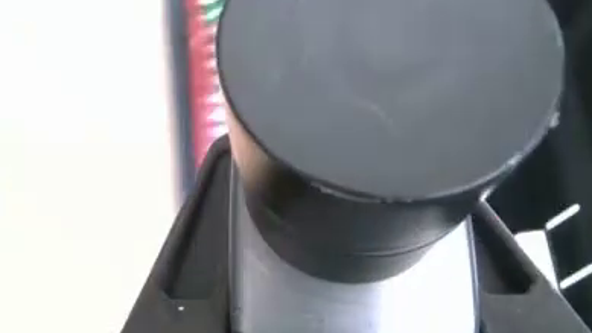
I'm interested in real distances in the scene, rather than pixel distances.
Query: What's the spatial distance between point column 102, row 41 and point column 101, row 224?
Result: 295 millimeters
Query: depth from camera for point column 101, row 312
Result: 664 millimeters
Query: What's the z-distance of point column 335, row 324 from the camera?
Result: 72 millimeters
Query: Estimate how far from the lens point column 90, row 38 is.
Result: 776 millimeters
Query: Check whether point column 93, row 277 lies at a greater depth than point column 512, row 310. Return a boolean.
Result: true
